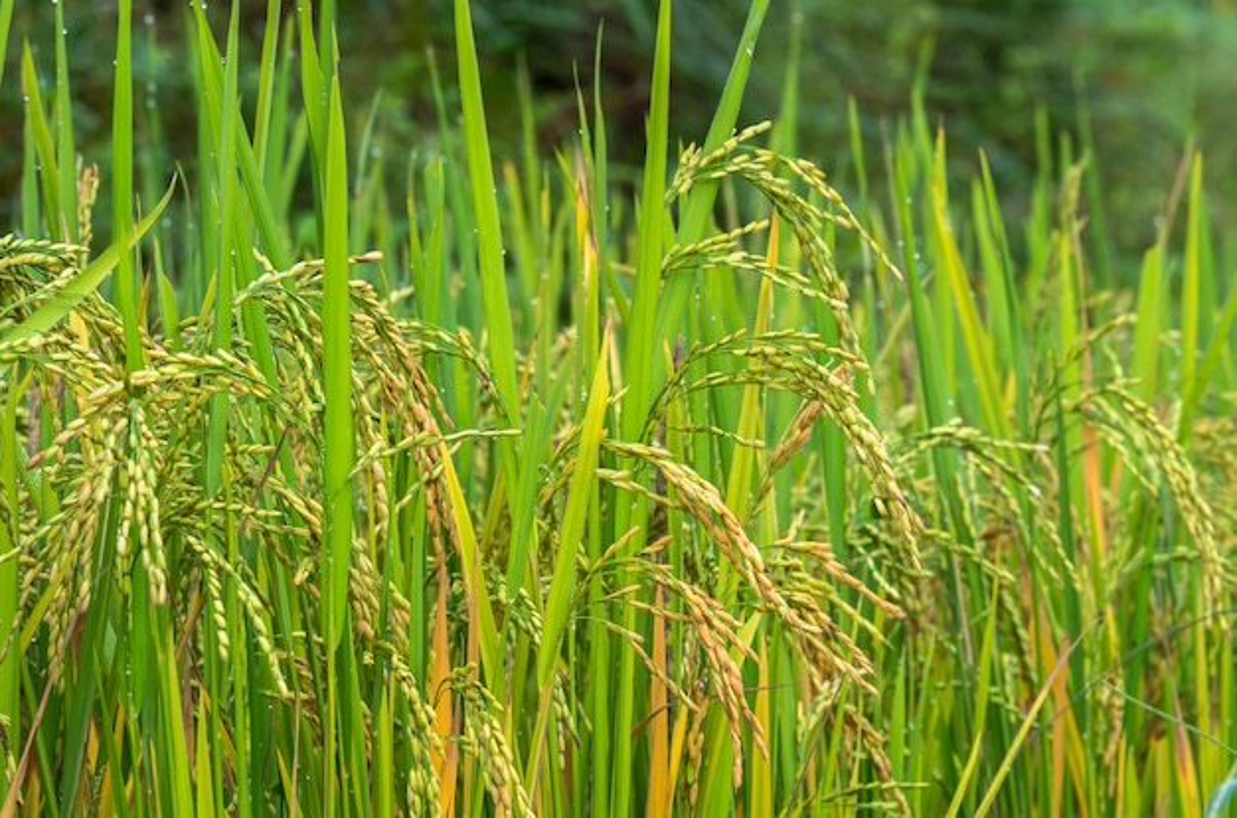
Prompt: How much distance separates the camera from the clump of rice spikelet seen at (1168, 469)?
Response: 148.8 cm

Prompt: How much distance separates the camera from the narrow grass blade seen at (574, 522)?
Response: 129.3 cm

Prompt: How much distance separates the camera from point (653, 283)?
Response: 134.2 cm

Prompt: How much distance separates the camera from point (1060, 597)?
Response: 174.3 cm

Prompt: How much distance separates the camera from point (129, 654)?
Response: 129.0 cm

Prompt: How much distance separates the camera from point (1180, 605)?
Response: 180.6 cm

